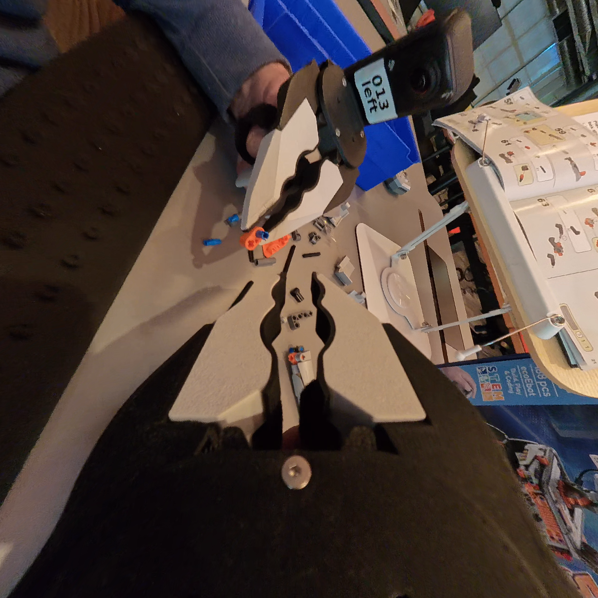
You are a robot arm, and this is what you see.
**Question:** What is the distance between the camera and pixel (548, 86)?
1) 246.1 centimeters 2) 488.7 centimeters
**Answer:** 2)

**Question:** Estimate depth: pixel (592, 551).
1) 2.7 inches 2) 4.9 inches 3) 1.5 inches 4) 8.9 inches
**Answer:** 4)

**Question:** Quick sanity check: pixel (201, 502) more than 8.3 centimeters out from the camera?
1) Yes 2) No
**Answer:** 2)

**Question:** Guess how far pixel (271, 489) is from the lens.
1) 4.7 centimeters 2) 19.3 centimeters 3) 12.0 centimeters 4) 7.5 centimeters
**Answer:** 1)

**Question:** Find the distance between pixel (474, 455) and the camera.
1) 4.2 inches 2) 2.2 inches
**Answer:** 2)

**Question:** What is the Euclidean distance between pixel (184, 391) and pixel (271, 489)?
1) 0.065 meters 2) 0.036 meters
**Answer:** 2)

